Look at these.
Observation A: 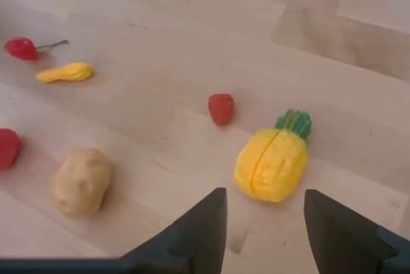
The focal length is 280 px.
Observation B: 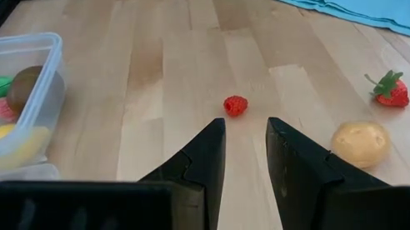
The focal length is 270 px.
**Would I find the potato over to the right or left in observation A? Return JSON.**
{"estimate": "left"}

